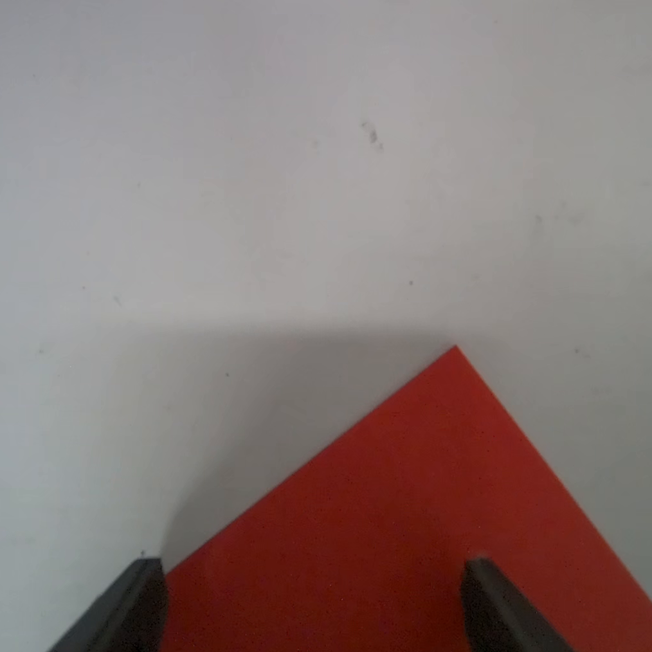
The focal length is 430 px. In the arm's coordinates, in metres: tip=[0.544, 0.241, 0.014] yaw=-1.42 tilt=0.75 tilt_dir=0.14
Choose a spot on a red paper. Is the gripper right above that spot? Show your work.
Red paper: at (313, 629)
Where the gripper would land: (311, 579)
Error right in the image ≈ 0.001 m
Error up in the image ≈ -0.009 m
Image right, in the arm's axes = (cos(yaw), sin(yaw)) = (cos(-1.42), sin(-1.42)) = (0.150, -0.989)
Image up, in the arm's axes = (-sin(yaw), cos(yaw)) = (0.989, 0.150)
Move = error right * image right + error up * image up = 0.001 * (0.150, -0.989) + (-0.009) * (0.989, 0.150) = (-0.009, -0.002) m
Goal = tip + move = (0.544, 0.241) + (-0.009, -0.002) = (0.535, 0.239) m
Distance to move = sqrt((-0.009)^2 + (-0.002)^2) = 0.009 m
Lined up (within 0.02 m)? 0.009 < 0.02, so yes
